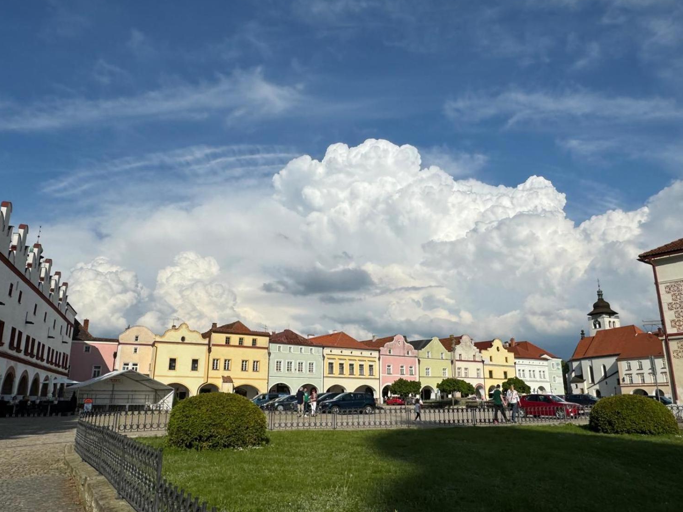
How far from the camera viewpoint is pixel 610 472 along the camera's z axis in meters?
10.8

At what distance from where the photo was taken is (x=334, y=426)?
20.6 m

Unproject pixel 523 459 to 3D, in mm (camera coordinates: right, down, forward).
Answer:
(4317, 4847, 11807)

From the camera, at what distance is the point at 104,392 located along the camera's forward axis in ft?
131

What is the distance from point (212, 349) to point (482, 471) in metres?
53.2

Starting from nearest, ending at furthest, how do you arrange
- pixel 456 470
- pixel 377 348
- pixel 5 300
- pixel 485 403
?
1. pixel 456 470
2. pixel 5 300
3. pixel 485 403
4. pixel 377 348

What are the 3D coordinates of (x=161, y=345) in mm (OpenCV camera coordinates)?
(-20969, 10462, 57626)

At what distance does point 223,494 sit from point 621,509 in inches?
254

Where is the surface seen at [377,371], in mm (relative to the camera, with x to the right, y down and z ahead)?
(5128, 16426, 70275)

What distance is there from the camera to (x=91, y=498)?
307 inches

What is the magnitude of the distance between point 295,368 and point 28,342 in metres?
31.6

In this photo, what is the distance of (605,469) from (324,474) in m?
6.41

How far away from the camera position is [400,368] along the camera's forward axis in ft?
237

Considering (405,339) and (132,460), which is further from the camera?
(405,339)

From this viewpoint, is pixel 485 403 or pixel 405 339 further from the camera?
pixel 405 339

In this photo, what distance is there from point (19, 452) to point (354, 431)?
1109 cm

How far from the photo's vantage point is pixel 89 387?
3771 cm

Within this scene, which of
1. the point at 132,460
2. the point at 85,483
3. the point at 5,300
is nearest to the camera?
the point at 132,460

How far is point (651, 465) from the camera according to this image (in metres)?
12.1

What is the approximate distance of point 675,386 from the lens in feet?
86.1

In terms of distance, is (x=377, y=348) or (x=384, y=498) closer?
(x=384, y=498)

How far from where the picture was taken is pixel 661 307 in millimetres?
27264

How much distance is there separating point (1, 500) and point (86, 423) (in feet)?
10.3
